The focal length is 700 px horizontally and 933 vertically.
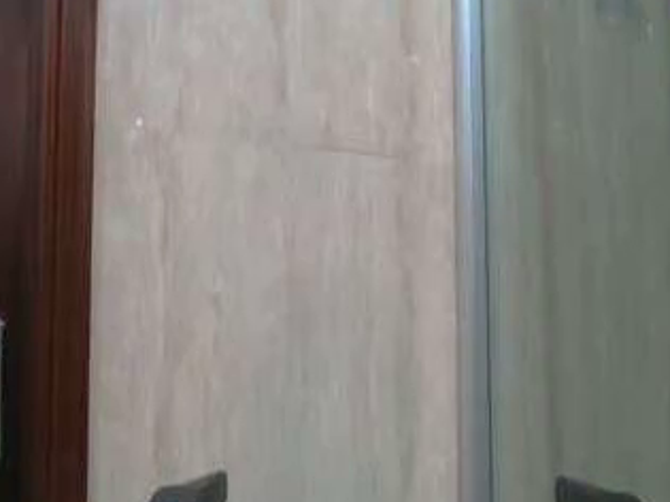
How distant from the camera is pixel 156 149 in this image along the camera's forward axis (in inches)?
34.42

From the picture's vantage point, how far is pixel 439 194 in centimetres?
101.0

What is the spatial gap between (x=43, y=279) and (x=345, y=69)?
1.463 ft

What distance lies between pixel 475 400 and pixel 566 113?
0.32m

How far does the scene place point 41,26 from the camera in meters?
0.83

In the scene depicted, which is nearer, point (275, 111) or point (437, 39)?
point (275, 111)

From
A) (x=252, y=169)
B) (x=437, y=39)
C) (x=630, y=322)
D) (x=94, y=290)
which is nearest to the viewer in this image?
(x=630, y=322)

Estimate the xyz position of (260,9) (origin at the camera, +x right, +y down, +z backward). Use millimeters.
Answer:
(-99, -244, -941)

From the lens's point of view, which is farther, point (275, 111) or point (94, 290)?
point (275, 111)

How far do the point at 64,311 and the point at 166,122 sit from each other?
21.4cm

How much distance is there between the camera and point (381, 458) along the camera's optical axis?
3.092 feet

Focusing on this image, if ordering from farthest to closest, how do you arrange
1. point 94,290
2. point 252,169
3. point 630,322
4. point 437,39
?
1. point 437,39
2. point 252,169
3. point 94,290
4. point 630,322

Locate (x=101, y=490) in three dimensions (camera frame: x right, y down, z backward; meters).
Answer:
(-0.272, 0.209, -0.816)

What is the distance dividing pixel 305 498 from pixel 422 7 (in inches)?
21.87

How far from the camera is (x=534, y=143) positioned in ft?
3.04

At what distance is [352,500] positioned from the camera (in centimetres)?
92.2

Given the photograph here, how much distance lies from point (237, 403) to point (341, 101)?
34.1cm

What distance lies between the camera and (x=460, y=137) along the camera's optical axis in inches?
40.17

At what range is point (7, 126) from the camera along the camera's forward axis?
0.90 meters

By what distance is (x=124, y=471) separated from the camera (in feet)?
2.71

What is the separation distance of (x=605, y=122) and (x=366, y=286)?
347mm

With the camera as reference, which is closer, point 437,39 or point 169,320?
point 169,320

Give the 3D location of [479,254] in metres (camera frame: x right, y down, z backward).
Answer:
(0.208, 0.003, -0.985)
